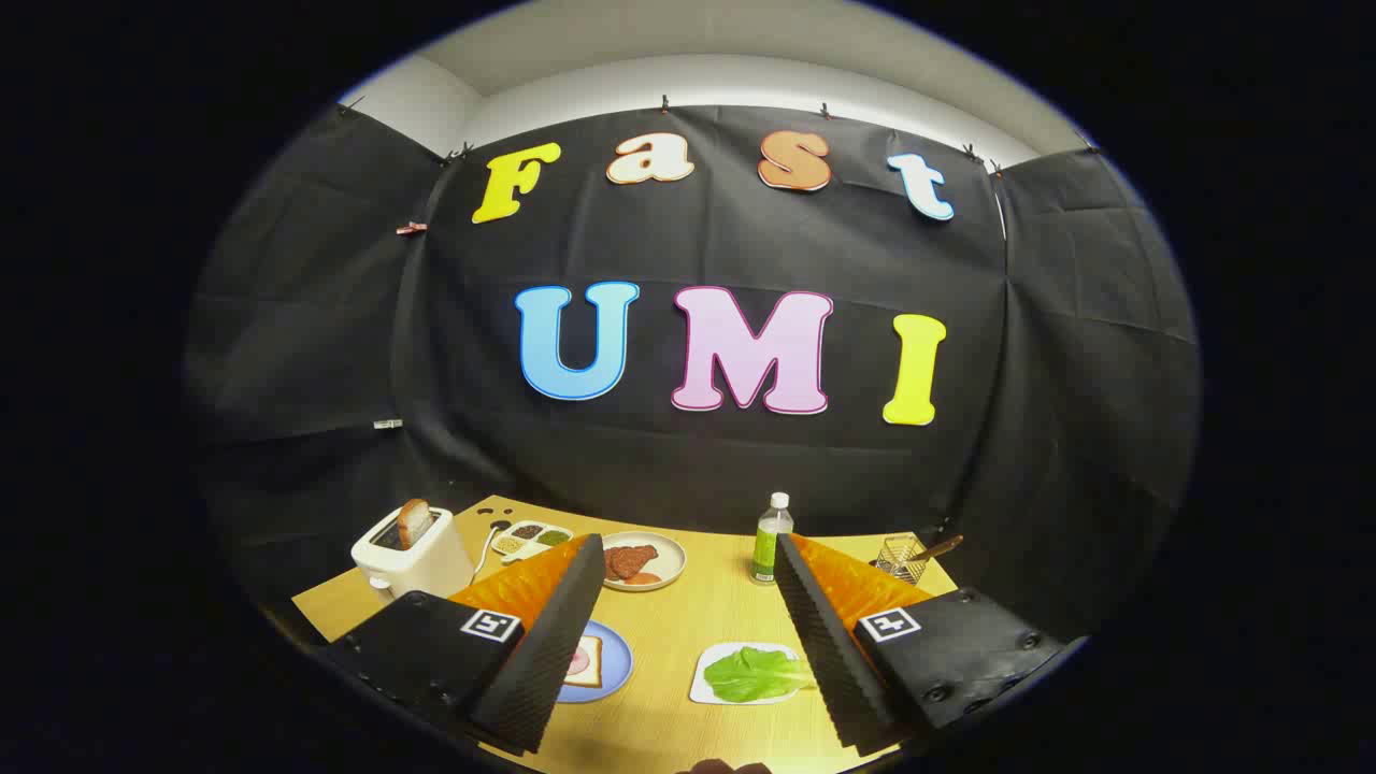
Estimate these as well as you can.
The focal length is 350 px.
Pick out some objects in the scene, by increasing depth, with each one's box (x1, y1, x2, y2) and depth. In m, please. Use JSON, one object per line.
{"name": "wire basket", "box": [872, 535, 928, 585], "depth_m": 0.525}
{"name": "clear plastic bottle", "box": [750, 492, 793, 585], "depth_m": 0.544}
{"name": "brown meat", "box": [608, 545, 658, 580], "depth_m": 0.605}
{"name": "white round plate", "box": [603, 531, 687, 591], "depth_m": 0.647}
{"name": "colorful letter cutout", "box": [887, 154, 954, 220], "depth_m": 0.672}
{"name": "colorful letter cutout", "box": [758, 131, 831, 191], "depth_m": 0.714}
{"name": "colorful letter cutout", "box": [606, 133, 694, 184], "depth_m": 0.742}
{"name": "colorful letter cutout", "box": [883, 314, 946, 426], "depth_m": 0.742}
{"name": "colorful letter cutout", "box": [671, 286, 833, 414], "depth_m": 0.771}
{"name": "colorful letter cutout", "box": [472, 143, 561, 224], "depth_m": 0.775}
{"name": "colorful letter cutout", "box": [515, 282, 639, 401], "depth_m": 0.839}

